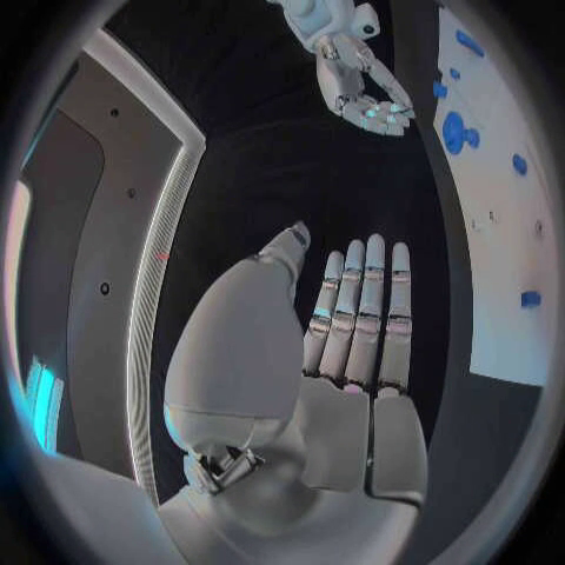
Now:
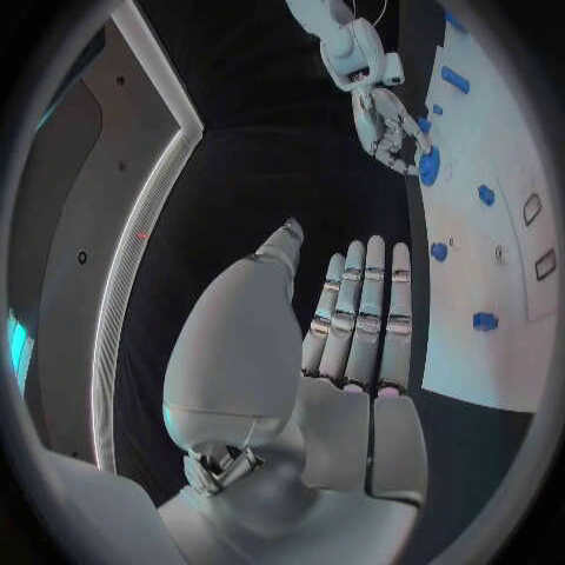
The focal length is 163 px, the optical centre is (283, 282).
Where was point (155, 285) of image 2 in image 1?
[180, 301]
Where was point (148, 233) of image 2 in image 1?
[167, 252]
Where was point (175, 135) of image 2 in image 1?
[179, 152]
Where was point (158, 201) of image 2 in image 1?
[172, 220]
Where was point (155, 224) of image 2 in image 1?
[172, 242]
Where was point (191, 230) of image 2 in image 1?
[208, 241]
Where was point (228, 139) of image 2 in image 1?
[232, 144]
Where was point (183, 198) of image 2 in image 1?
[195, 211]
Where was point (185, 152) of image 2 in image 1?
[191, 166]
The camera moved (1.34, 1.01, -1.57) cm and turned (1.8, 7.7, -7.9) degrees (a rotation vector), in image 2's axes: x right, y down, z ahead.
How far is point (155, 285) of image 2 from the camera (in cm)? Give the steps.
In image 1: (180, 301)
Lens distortion: too large to triangulate
Depth ≈ 81.9 cm
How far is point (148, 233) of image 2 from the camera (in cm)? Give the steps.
In image 1: (167, 252)
Lens distortion: too large to triangulate
Depth ≈ 96.1 cm
